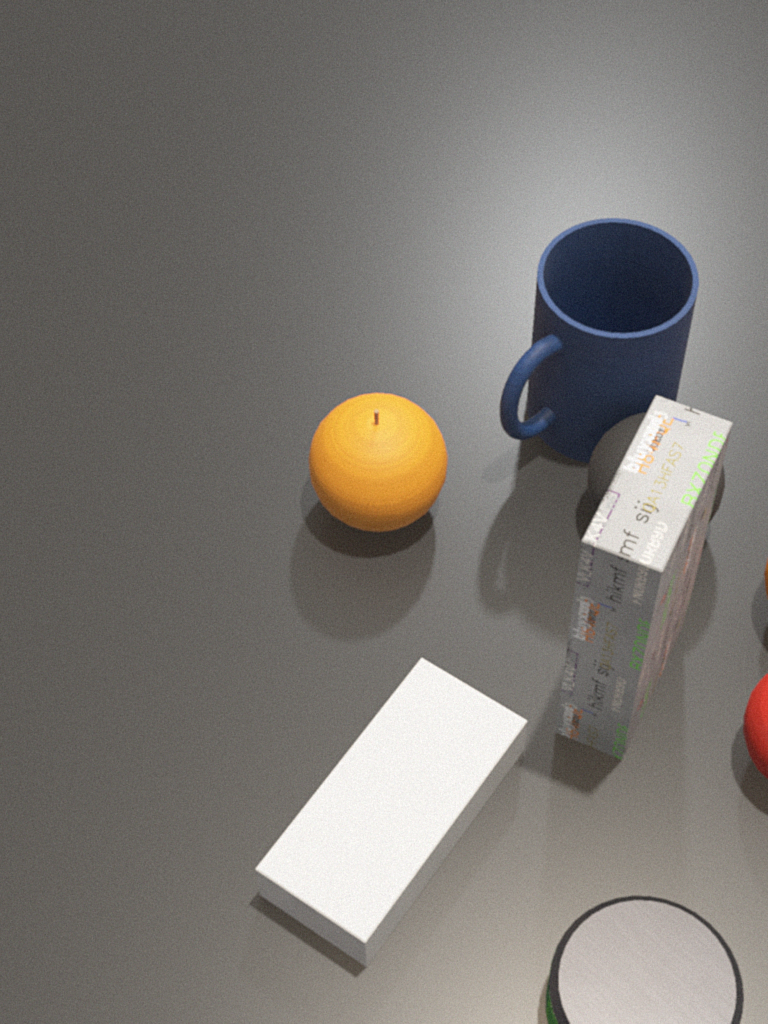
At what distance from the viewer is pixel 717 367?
1000 mm

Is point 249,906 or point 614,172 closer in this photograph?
point 249,906

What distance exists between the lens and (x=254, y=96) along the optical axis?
1.137 meters

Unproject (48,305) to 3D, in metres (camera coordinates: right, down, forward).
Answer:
(-0.200, -0.123, 1.036)

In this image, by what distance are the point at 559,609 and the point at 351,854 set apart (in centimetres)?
18.7

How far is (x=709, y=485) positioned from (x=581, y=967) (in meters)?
0.219

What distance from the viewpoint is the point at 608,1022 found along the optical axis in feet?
2.459

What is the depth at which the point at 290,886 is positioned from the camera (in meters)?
0.791

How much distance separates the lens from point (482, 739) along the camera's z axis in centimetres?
83.1

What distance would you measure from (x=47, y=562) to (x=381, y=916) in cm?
28.0

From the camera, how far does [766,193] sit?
1079mm

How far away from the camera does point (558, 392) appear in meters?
0.928

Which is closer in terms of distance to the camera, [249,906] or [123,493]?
[249,906]

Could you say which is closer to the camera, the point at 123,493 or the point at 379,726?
the point at 379,726

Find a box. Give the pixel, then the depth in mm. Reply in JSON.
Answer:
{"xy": [639, 573], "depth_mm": 726}

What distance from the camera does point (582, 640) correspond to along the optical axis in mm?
788

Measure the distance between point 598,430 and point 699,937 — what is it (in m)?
0.287

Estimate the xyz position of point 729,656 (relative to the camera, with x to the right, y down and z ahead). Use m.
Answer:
(0.177, 0.074, 0.892)
